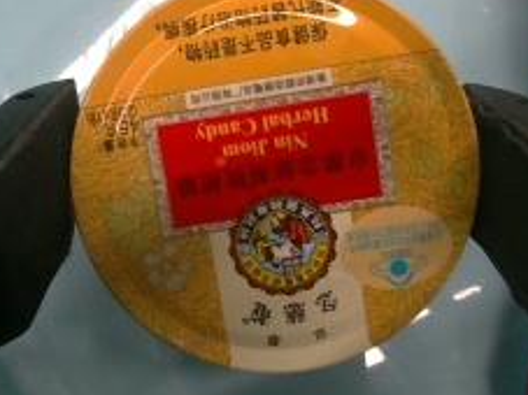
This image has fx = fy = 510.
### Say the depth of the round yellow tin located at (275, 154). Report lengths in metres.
~0.073 metres

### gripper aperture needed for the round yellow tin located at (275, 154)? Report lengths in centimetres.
~5.9 centimetres

